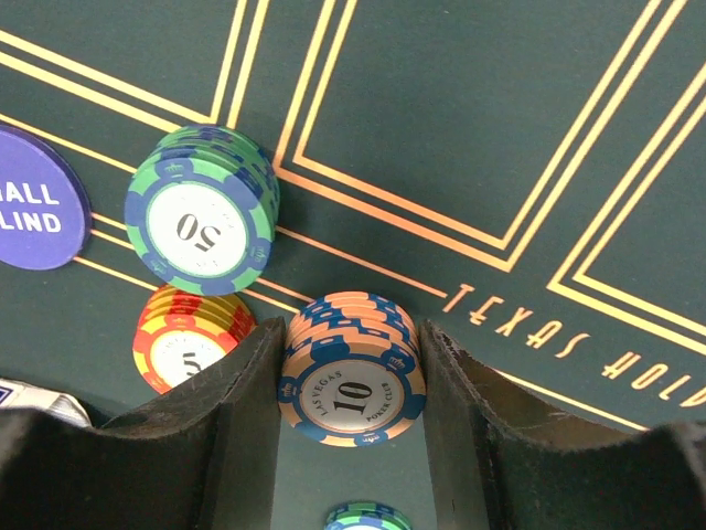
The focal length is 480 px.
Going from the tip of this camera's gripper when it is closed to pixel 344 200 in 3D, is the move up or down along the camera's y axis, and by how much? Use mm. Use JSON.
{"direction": "up", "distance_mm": 47}

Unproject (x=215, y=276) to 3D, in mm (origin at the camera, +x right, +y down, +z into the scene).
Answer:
(-38, 3, 131)

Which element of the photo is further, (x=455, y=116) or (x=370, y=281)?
(x=370, y=281)

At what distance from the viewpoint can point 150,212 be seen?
0.408ft

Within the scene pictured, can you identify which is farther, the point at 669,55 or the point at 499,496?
the point at 669,55

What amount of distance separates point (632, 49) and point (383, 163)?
67mm

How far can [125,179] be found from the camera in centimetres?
14.7

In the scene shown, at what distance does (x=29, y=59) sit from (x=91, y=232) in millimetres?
52

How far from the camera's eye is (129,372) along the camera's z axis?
0.18m

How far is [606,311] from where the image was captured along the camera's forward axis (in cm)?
15.0

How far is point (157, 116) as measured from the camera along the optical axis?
0.447ft

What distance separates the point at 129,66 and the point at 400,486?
182 millimetres

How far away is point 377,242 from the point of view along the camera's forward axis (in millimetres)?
148

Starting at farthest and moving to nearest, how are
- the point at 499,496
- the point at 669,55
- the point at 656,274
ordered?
the point at 656,274 > the point at 669,55 > the point at 499,496

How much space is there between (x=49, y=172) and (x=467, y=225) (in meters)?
0.13

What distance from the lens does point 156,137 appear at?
139mm

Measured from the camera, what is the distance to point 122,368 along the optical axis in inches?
7.27

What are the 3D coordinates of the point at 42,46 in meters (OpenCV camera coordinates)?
(-0.085, -0.059, 0.131)

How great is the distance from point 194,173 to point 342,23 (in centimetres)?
5.3

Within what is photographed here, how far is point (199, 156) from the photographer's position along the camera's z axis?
11.8 cm

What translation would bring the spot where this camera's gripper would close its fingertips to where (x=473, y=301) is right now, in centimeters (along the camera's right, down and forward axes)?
(3.9, -1.6, 0.6)

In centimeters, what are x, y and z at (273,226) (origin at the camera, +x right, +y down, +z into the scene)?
(-2.1, -1.0, 12.6)

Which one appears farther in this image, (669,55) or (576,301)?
(576,301)

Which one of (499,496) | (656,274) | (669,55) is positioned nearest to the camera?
(499,496)

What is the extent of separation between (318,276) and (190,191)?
5.1 centimetres

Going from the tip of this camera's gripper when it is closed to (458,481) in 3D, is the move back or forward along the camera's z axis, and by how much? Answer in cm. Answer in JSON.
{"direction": "back", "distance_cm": 5.5}

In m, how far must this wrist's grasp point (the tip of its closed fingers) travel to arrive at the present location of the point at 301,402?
0.03
